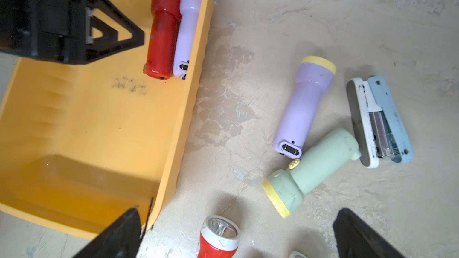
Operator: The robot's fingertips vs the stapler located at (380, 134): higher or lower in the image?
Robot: The robot's fingertips are lower in the image.
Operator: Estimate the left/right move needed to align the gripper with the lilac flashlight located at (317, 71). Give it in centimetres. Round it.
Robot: I'd say 9 cm to the right.
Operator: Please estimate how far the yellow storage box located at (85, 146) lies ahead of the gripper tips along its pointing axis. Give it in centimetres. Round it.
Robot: 20 cm or so.
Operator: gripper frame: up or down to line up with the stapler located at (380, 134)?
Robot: Move the gripper down.
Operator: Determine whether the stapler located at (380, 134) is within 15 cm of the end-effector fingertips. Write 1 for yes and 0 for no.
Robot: 0
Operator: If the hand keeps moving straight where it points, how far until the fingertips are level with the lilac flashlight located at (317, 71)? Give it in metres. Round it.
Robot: Approximately 0.18 m.
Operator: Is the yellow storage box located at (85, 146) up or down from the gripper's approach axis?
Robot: Move down.
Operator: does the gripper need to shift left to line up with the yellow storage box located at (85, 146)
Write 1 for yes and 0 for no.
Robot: 1
